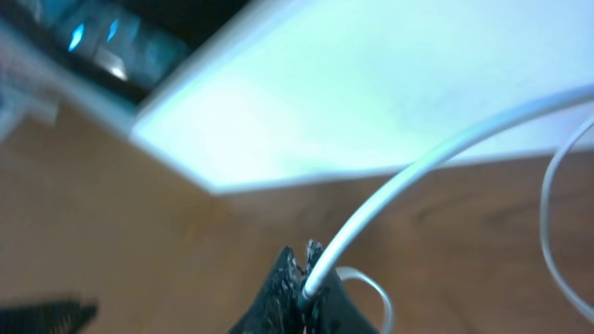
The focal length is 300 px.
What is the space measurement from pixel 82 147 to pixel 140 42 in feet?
1.49

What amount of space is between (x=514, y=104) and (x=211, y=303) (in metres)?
0.74

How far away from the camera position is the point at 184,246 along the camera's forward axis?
3.413 feet

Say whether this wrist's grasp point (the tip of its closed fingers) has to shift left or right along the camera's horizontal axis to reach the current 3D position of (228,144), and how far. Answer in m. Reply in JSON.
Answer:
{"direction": "left", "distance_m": 0.161}

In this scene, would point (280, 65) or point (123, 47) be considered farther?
point (123, 47)

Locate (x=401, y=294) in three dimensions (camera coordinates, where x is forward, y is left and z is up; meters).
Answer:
(0.441, -0.158, -0.190)

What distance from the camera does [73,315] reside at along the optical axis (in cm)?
29.1

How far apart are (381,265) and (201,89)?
46.4cm

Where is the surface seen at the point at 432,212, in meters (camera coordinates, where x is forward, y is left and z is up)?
(0.480, -0.222, -0.076)

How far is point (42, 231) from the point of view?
80.6 centimetres

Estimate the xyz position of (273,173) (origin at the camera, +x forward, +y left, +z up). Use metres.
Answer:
(0.779, 0.054, -0.019)

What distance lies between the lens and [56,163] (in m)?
0.84

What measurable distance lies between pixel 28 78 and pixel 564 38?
44.75 inches

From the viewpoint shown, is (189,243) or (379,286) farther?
(189,243)

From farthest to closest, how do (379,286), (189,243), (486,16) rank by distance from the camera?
(189,243) → (379,286) → (486,16)

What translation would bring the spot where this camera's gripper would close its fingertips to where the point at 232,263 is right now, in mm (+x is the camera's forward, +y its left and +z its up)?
(691, 161, -220)

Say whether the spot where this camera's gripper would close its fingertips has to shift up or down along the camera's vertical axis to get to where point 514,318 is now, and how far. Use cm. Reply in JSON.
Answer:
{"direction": "down", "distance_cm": 13.9}

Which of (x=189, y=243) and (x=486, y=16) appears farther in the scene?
(x=189, y=243)

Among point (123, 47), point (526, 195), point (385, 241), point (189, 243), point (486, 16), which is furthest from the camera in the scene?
point (189, 243)

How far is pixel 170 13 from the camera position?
20.54 inches

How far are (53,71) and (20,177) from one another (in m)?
0.30

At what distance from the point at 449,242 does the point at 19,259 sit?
3.294ft

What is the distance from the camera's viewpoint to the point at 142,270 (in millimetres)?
954

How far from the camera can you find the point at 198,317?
29.50 inches

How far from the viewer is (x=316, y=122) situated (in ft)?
1.76

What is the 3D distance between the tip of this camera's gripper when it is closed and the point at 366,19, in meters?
0.34

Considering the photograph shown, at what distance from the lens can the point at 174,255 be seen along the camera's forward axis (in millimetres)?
1021
